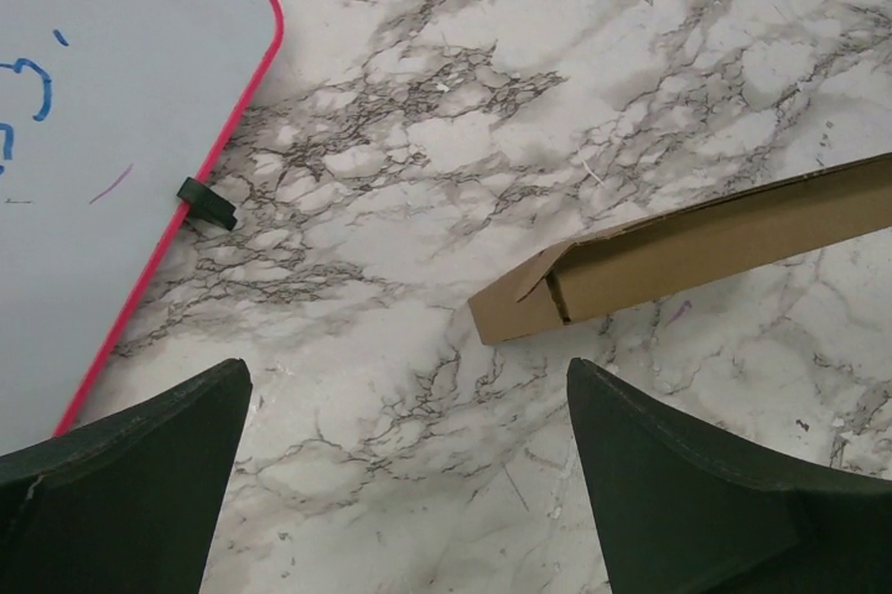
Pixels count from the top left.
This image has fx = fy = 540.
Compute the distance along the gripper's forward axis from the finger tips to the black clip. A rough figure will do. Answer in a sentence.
Depth-wise, along the approach, the black clip lies in front of the fingers by 157 mm.
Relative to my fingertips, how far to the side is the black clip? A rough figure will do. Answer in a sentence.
The side-to-side move that centers the gripper on the black clip is 119 mm left.
